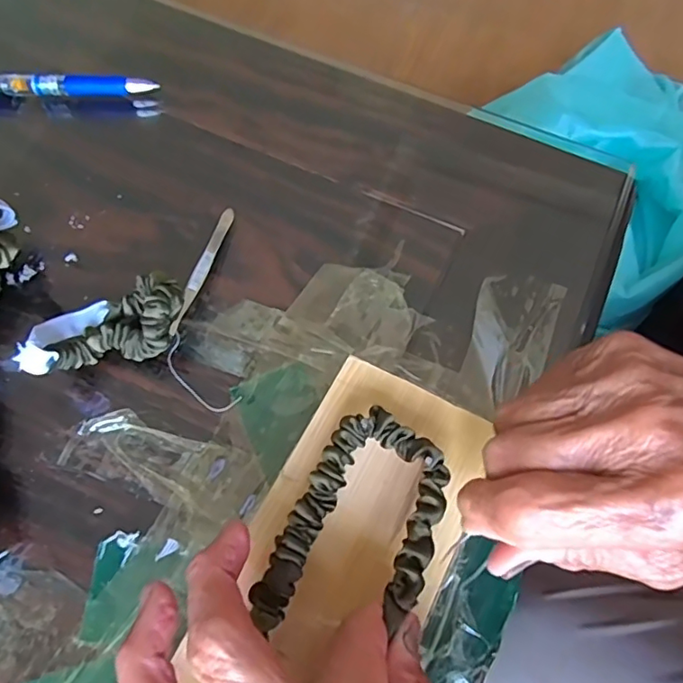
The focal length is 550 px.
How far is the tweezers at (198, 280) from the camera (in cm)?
29.7
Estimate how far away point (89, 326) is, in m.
0.253
